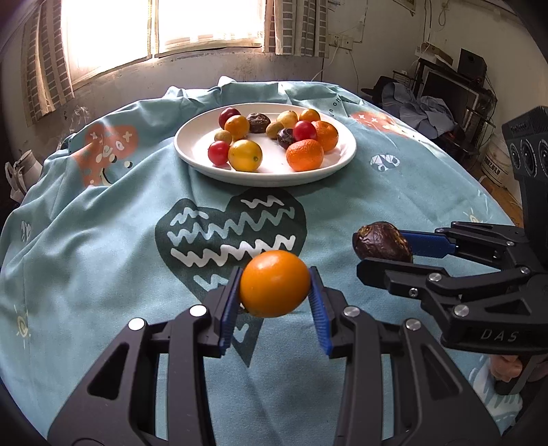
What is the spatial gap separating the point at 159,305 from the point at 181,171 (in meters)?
0.16

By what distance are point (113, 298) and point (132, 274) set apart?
29 mm

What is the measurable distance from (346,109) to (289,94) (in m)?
0.14

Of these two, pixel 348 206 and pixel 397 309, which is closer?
pixel 397 309

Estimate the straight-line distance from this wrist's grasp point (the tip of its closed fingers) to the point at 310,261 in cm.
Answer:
5.4

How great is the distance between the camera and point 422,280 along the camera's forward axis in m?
0.08

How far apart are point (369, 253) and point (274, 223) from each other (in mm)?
97

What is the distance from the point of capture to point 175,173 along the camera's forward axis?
22.7 cm

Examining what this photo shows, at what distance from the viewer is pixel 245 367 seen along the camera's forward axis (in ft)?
0.37

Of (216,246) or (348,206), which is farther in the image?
(348,206)

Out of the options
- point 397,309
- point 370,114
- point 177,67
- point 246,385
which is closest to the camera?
point 246,385

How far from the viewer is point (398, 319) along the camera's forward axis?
13.7 centimetres

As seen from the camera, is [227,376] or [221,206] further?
[221,206]

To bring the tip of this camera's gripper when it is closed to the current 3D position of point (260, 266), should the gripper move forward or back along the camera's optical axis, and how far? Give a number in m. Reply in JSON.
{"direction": "back", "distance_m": 0.027}

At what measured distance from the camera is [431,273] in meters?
0.08

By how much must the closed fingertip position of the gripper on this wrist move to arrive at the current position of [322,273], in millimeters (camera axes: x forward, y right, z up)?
(37, 40, -12)

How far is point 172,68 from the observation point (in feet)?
2.45

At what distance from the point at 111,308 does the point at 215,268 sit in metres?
0.10

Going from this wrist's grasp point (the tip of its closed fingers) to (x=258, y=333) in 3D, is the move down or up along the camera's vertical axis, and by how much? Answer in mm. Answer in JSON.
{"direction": "down", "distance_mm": 46}

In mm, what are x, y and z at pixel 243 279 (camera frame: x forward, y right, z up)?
(104, -16, -31)

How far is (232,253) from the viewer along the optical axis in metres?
0.17

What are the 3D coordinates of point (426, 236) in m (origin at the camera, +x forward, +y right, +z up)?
(0.124, 0.111, -0.013)

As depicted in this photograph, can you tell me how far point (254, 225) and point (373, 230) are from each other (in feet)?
0.34

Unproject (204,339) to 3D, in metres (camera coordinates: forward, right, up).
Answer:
(0.065, -0.026, -0.045)

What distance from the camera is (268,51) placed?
0.77 meters

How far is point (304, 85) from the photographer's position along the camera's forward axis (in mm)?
421

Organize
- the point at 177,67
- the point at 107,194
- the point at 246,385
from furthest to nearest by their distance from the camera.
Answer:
the point at 177,67 > the point at 107,194 > the point at 246,385
